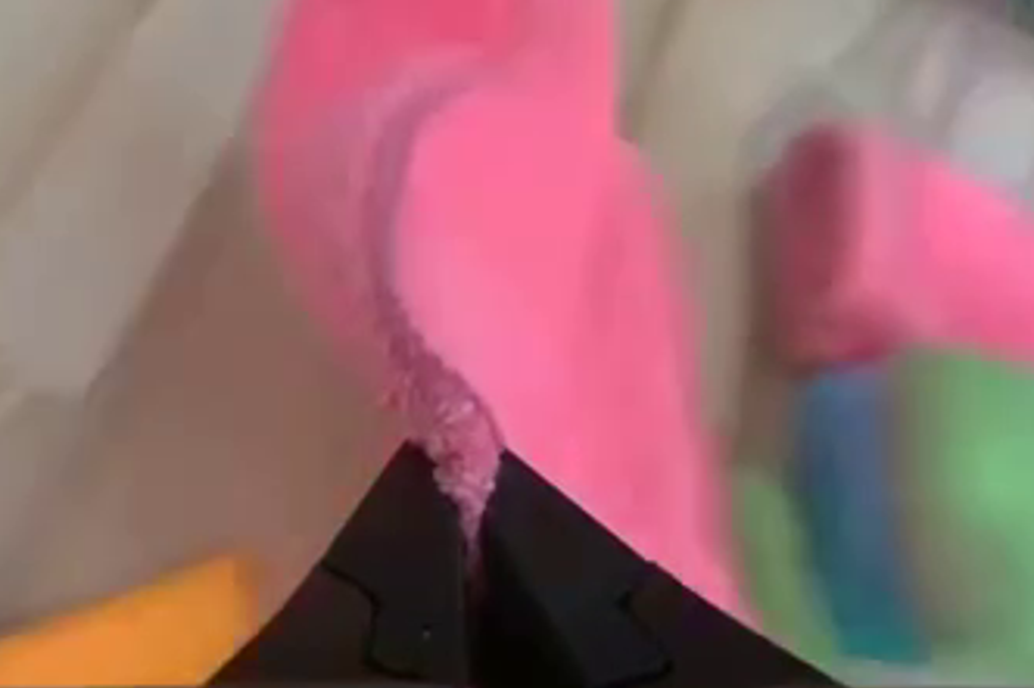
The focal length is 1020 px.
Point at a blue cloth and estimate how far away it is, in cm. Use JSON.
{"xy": [842, 459], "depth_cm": 35.6}
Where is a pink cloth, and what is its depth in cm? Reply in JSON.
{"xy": [914, 256], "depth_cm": 37.0}
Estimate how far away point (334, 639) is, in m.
0.064
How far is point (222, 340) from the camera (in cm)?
32.2
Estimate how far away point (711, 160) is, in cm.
42.0
